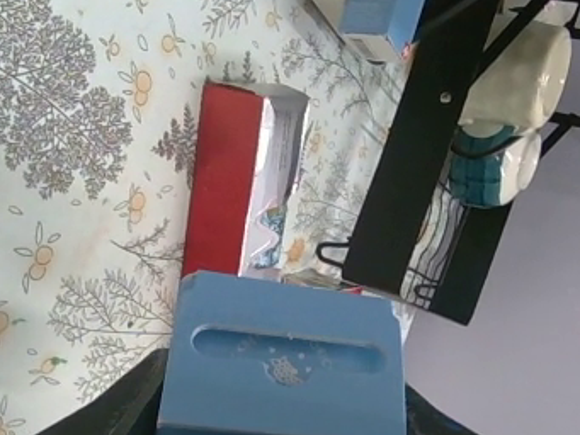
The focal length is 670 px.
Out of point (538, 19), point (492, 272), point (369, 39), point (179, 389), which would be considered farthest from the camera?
point (492, 272)

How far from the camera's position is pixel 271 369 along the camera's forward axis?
0.11 metres

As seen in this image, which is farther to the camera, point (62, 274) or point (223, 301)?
point (62, 274)

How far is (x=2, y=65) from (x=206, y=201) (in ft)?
0.46

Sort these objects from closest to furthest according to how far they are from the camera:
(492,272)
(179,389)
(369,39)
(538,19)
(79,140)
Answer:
(179,389)
(79,140)
(369,39)
(538,19)
(492,272)

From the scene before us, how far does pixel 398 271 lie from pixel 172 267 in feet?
0.61

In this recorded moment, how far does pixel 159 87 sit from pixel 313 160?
0.17 m

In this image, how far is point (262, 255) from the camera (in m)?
0.38

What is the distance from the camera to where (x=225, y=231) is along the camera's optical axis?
370mm

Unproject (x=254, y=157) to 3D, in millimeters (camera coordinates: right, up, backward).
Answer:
(-19, 31, -354)

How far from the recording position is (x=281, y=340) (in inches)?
4.38

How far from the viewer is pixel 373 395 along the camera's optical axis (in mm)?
106

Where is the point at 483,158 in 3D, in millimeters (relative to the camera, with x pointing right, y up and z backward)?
(185, 55, -649)

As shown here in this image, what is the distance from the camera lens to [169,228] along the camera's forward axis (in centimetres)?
37.0

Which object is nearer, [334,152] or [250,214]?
[250,214]

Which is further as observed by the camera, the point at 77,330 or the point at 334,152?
the point at 334,152

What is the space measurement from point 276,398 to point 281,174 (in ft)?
0.91

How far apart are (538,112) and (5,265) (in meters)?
0.44

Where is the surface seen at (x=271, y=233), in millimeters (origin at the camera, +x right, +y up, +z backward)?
(-11, -10, -383)

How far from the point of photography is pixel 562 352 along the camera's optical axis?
2.436ft

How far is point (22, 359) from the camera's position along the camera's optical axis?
0.993ft

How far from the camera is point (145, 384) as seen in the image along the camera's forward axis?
116 millimetres

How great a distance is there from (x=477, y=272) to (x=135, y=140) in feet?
1.67
